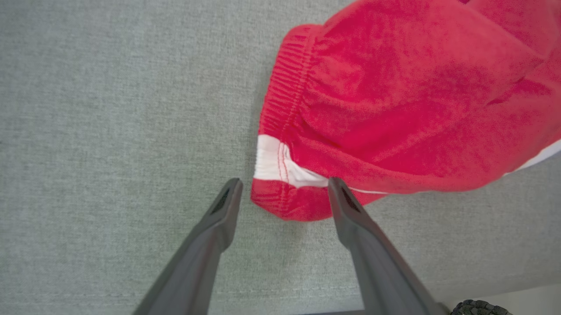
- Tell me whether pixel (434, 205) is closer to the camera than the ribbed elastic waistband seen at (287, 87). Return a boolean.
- False
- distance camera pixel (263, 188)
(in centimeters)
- It's about 10.5cm away.
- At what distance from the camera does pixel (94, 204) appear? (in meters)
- Depth: 0.103m.
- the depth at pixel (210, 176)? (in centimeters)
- It's 11.3cm away.
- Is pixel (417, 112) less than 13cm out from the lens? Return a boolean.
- True
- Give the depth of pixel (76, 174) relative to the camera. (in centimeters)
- Around 10.1cm.
